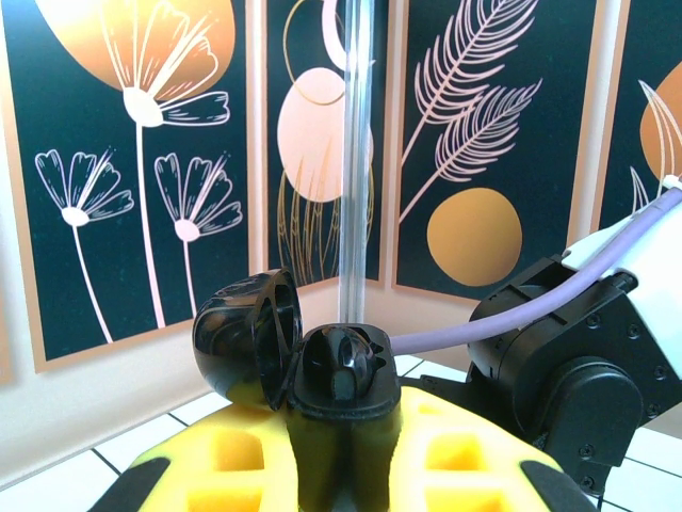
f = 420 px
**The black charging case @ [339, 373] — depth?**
7.3 cm.

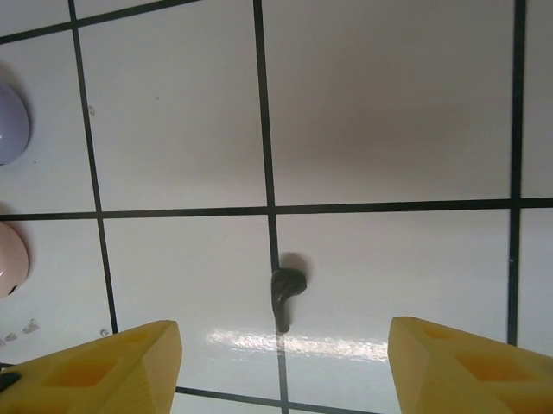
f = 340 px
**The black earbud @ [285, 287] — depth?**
15.7 cm.

